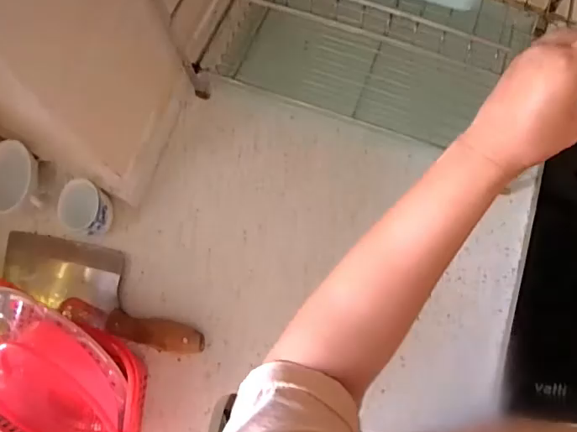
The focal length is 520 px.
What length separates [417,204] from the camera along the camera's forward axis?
12.50 inches

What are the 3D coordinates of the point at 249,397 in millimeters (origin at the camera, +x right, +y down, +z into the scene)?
(-33, 115, 321)

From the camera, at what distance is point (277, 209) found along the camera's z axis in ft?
2.01

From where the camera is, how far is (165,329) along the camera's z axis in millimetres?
581

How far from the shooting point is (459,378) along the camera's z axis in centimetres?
54.8

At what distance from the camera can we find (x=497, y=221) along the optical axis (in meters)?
0.59

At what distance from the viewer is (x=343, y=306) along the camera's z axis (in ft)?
1.06

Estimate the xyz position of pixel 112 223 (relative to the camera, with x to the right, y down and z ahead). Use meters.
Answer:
(-0.227, 0.015, 0.629)

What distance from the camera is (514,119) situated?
29.3 centimetres

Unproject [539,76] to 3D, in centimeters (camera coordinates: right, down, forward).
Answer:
(15.2, -8.6, 28.1)

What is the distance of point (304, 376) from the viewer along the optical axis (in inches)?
12.69

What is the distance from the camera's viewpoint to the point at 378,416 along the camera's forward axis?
1.833 feet
